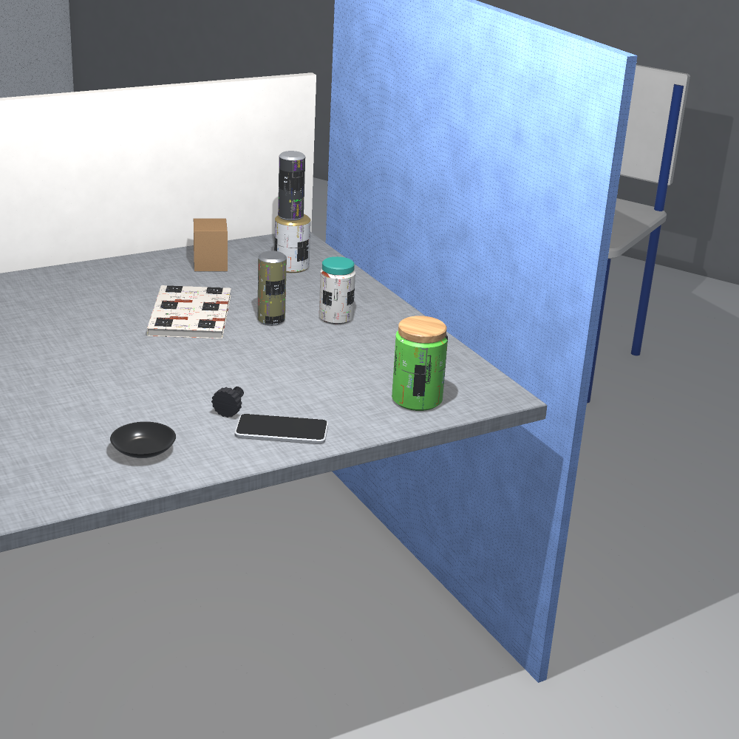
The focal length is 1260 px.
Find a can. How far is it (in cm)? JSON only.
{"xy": [293, 242], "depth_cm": 258.8}
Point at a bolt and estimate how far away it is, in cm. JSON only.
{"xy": [227, 401], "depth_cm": 204.4}
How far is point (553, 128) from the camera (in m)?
2.10
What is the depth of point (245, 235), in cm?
278.7
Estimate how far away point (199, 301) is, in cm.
242.8
